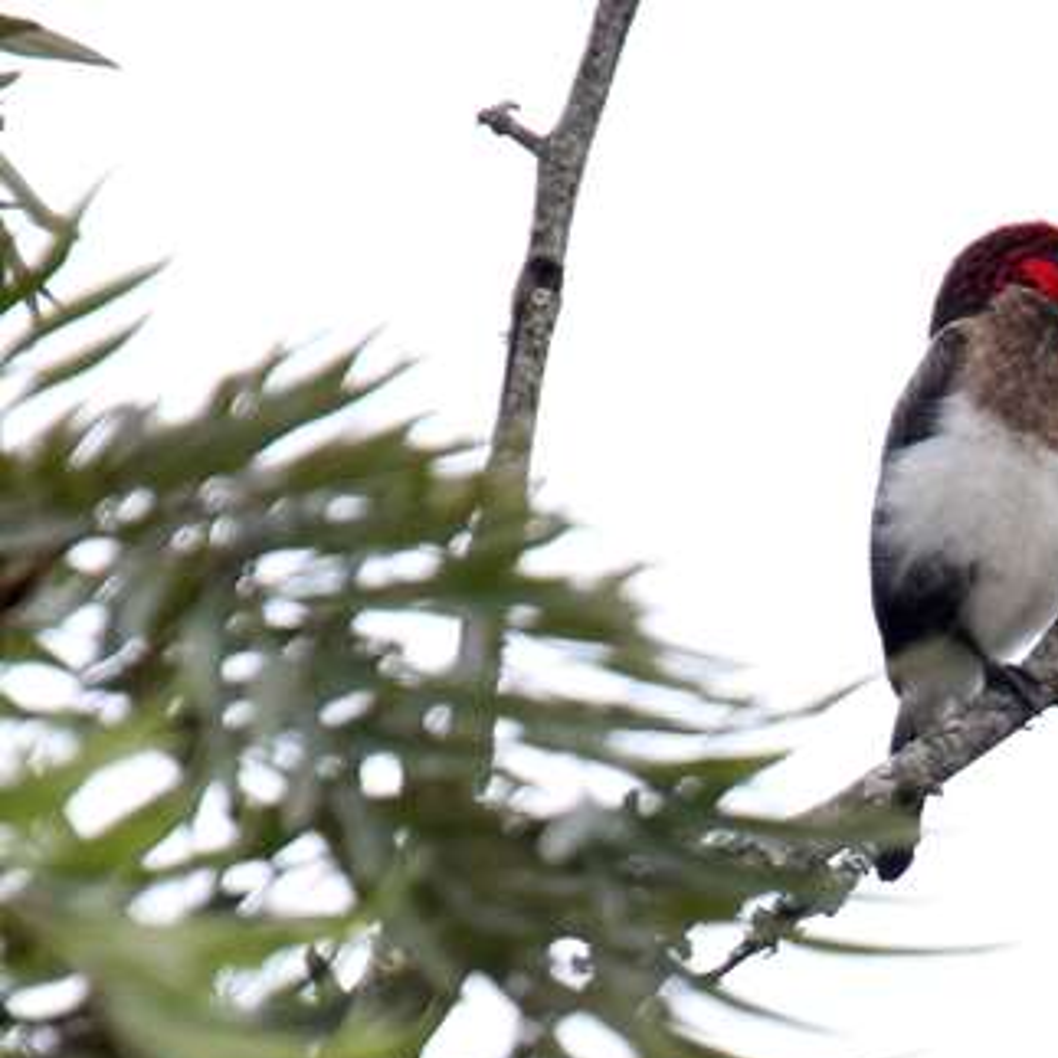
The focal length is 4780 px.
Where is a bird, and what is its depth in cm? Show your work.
Position in the image: (990, 476)
Edge pixels: (886, 876), (1056, 227)
Size in the image = √((1056 - 886)² + (876 - 227)²) = 671 px
Physical size ≈ 16.0 cm
Distance from the camera = focal length × physical size / size in the image = 4780 × 16.0 / 671 = 114.0 cm
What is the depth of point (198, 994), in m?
0.513
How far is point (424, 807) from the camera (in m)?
0.551
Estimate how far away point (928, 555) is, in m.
1.145
